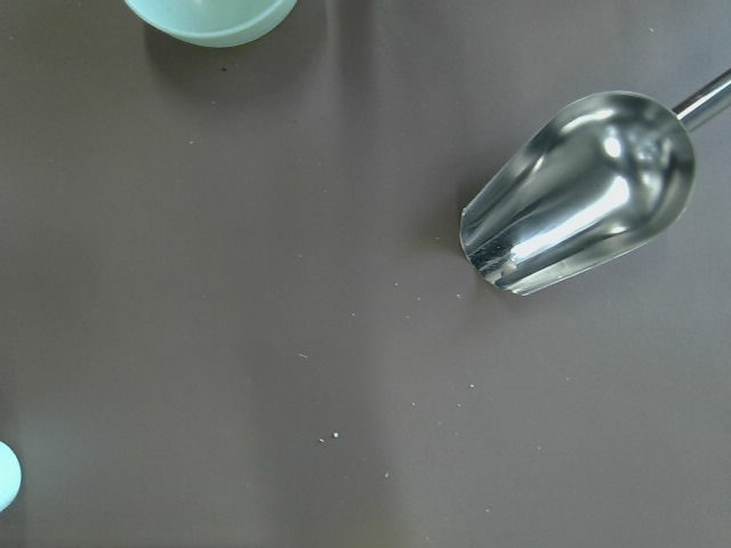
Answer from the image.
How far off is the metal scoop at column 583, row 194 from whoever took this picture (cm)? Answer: 33.7 cm
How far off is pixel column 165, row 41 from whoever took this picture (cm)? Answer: 38.8 cm
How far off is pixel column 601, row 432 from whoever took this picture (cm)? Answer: 35.9 cm
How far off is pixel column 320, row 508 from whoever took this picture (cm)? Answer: 37.4 cm
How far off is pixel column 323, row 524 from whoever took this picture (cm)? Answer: 37.4 cm
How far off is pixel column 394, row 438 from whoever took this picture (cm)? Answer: 37.0 cm
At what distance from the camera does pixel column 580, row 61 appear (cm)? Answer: 36.2 cm
